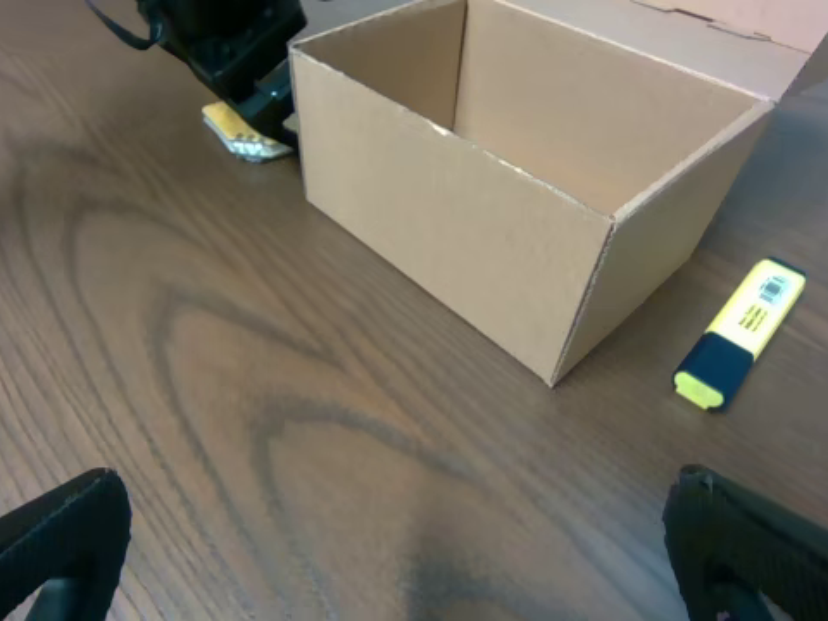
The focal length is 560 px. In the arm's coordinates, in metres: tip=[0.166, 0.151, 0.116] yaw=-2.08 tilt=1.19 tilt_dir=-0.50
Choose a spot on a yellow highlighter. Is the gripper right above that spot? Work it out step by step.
Yellow highlighter: at (711, 373)
Where the gripper would land: below the image
Gap right in the image ≈ 0.144 m
Gap up in the image ≈ 0.115 m
Image right, in the arm's axes = (cos(yaw), sin(yaw)) = (cos(-2.08), sin(-2.08)) = (-0.487, -0.873)
Image up, in the arm's axes = (-sin(yaw), cos(yaw)) = (0.873, -0.487)
Move = gap right × image right + gap up × image up = 0.144 × (-0.487, -0.873) + 0.115 × (0.873, -0.487) = (0.030, -0.182) m
New position = tip + move = (0.166, 0.151) + (0.030, -0.182) = (0.196, -0.031) m
Length of the move = √(0.030² + (-0.182)²) = 0.184 m
Lined up (within 0.02 m)? 0.184 ≥ 0.02, so no
